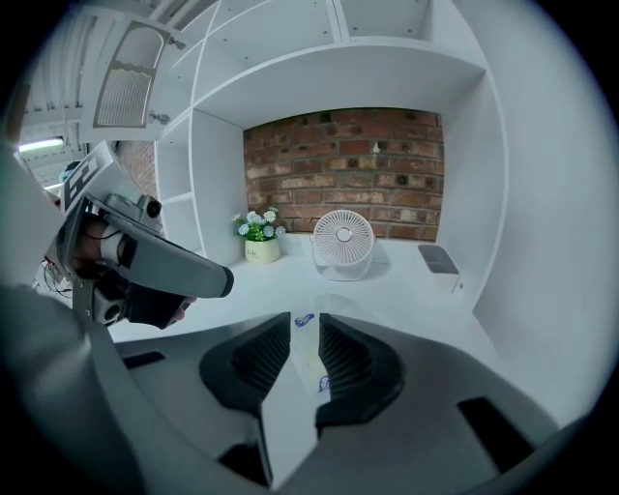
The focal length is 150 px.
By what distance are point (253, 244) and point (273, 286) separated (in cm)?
17.7

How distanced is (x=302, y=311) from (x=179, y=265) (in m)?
0.27

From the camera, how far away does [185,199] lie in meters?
0.39

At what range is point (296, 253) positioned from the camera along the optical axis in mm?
555

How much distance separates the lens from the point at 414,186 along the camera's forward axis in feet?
1.38

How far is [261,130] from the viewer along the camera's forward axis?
51.8 cm

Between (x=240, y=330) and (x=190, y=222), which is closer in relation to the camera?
(x=240, y=330)

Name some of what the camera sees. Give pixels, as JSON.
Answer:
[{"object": "pack", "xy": [306, 351]}]

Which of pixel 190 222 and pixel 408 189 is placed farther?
pixel 190 222

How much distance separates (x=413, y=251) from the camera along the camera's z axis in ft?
1.36

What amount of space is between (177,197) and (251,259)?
331 millimetres

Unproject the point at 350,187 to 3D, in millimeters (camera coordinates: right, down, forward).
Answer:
(159, -205, 497)

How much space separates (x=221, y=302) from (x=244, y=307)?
0.07 metres

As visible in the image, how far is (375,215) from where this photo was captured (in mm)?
500

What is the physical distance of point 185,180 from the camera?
49.7 centimetres

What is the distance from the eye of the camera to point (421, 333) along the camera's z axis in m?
0.22

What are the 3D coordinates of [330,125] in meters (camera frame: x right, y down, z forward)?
(0.086, -0.430, 0.441)

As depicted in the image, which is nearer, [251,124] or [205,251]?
[205,251]
